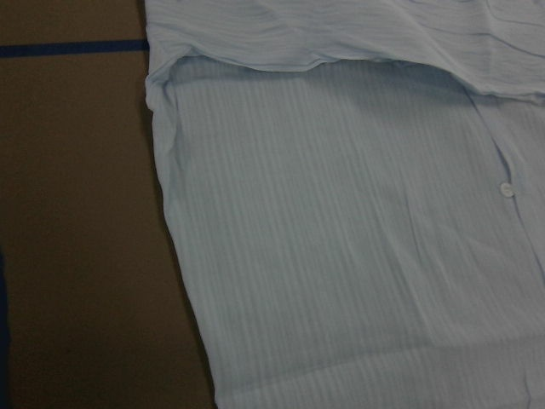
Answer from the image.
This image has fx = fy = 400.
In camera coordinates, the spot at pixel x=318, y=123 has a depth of 30.8 centimeters.
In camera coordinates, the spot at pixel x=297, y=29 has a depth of 33.1 centimeters.
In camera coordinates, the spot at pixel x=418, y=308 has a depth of 28.3 centimeters.
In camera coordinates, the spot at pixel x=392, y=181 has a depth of 30.9 centimeters.
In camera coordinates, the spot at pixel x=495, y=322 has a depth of 29.2 centimeters.
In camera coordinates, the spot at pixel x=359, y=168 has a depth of 30.5 centimeters.
